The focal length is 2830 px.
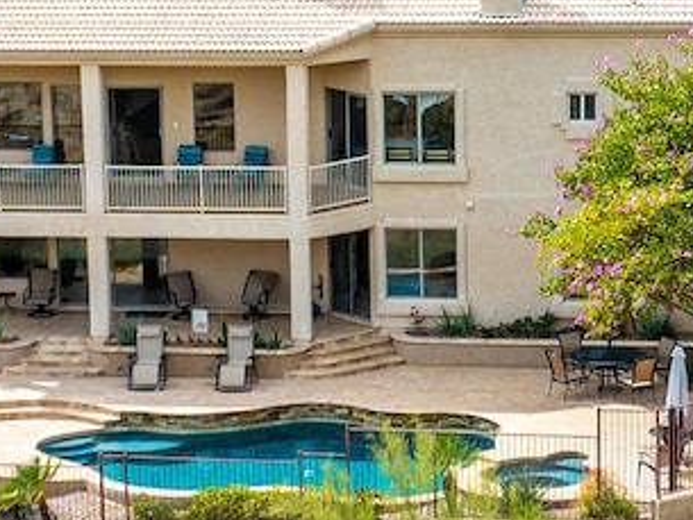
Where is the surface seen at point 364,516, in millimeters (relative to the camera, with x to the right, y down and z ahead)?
(249, 3522, 38841)

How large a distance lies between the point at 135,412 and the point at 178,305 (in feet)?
15.3

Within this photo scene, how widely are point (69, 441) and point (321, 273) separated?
7.09m

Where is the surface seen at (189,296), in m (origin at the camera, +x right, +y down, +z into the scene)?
(-2.80, 0.65, 50.50)

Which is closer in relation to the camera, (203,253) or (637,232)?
(637,232)

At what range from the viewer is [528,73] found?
1911 inches

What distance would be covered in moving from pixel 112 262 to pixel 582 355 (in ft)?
31.2

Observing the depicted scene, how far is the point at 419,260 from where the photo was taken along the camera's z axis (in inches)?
1950

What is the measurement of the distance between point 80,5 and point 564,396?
11.2m

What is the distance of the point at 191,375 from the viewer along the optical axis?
158 feet

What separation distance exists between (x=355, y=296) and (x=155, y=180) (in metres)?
4.27

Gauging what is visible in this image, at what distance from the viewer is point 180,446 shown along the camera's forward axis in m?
45.0

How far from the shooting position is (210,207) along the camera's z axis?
48835 mm

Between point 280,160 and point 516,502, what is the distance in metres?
12.9

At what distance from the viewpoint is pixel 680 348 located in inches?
1724

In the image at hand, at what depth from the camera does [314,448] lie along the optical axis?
147 ft

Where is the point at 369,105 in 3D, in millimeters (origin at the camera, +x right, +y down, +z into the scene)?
(395, -2688, 49169)

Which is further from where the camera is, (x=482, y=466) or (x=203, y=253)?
(x=203, y=253)

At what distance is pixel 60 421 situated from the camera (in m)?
46.3

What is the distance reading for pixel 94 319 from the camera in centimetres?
4920
